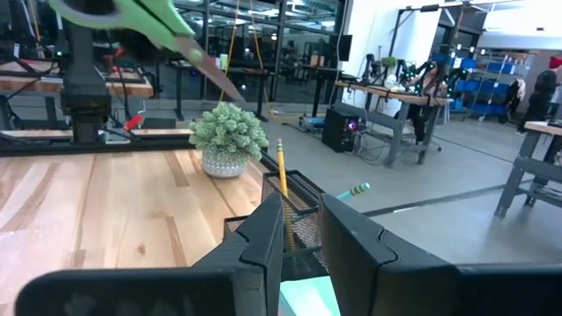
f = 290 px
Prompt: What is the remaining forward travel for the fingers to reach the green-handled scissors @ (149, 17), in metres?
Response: ~0.145 m

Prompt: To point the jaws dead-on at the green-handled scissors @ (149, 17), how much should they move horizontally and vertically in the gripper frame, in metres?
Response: 0.111 m left / 0.079 m up

